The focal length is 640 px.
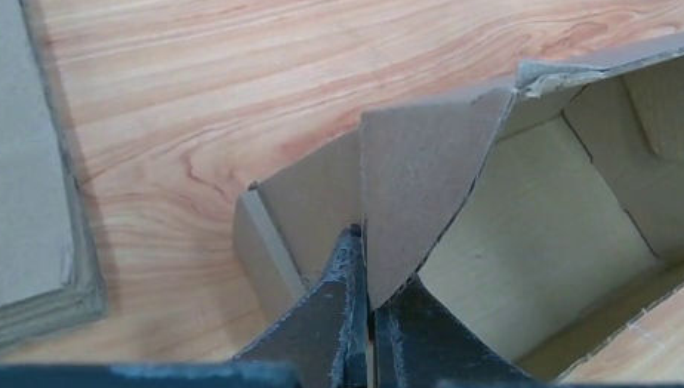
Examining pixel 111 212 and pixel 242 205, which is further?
pixel 111 212

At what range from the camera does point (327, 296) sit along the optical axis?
0.336 ft

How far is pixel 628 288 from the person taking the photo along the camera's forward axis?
0.909 feet

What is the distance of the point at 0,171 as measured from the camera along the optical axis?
0.21 metres

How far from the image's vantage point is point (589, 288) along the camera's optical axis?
0.28 meters

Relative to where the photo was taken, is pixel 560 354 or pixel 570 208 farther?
pixel 570 208

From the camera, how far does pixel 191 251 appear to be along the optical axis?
0.24 meters

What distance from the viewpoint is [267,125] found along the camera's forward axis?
27.5 centimetres

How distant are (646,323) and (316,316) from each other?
0.768ft

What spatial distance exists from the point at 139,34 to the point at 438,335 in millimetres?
232

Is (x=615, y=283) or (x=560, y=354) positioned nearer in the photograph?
(x=560, y=354)

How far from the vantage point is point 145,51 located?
276 millimetres

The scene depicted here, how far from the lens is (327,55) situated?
29.8cm

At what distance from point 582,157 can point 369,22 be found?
12.1 cm

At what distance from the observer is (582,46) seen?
13.47 inches

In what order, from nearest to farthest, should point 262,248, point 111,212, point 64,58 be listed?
point 262,248 < point 111,212 < point 64,58

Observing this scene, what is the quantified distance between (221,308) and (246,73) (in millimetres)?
105

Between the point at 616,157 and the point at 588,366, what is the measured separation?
93 millimetres

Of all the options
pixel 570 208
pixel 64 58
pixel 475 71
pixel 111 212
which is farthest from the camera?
pixel 475 71

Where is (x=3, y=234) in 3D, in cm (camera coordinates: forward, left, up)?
(19.4, 9.9, -1.2)

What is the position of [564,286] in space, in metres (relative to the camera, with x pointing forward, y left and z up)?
(0.274, -0.097, -0.040)

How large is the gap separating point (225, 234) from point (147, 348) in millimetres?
50

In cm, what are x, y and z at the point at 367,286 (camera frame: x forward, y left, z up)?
(10.9, -0.5, -1.6)
